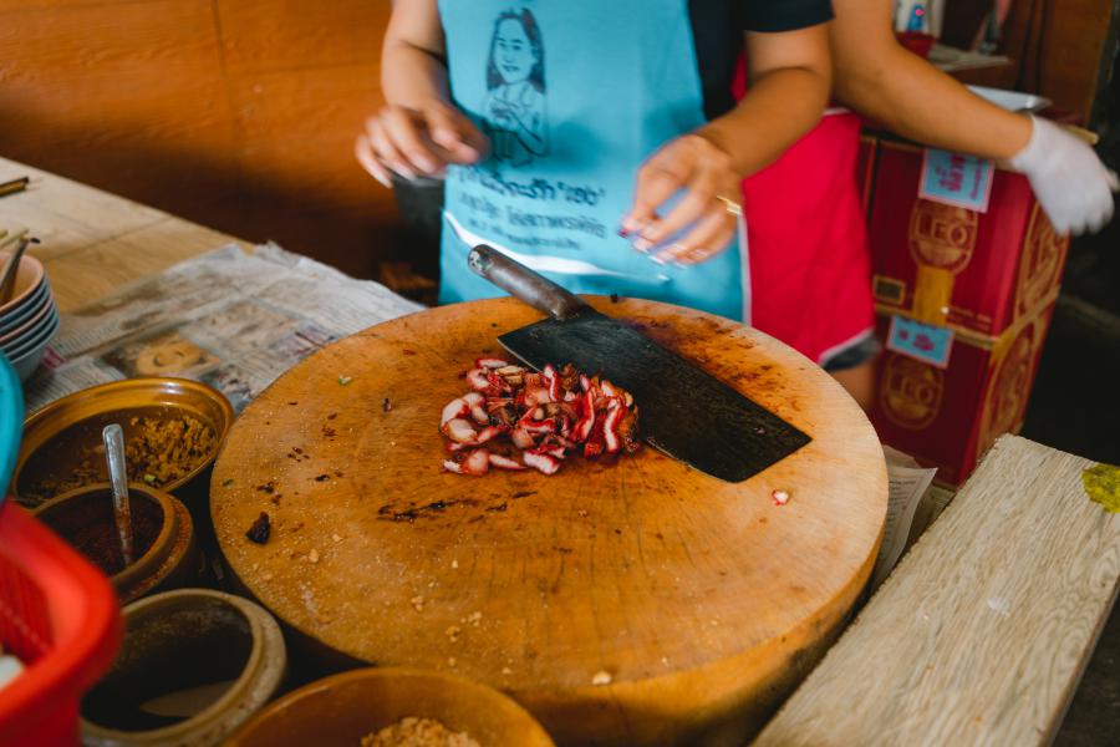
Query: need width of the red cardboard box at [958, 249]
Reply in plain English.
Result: The real-world width of the red cardboard box at [958, 249] is close to 0.249 metres.
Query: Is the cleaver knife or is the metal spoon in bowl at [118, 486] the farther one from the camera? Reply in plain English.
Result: Of the cleaver knife and the metal spoon in bowl at [118, 486], the more distant from the viewpoint is the cleaver knife.
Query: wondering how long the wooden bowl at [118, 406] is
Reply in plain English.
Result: Tip to tip, the wooden bowl at [118, 406] measures about 0.144 metres.
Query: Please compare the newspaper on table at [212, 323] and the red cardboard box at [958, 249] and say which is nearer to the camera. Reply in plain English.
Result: Between the red cardboard box at [958, 249] and the newspaper on table at [212, 323], the nearer to the camera turns out to be the newspaper on table.
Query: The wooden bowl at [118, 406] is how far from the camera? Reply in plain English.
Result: In camera coordinates, the wooden bowl at [118, 406] has a depth of 0.819 metres.
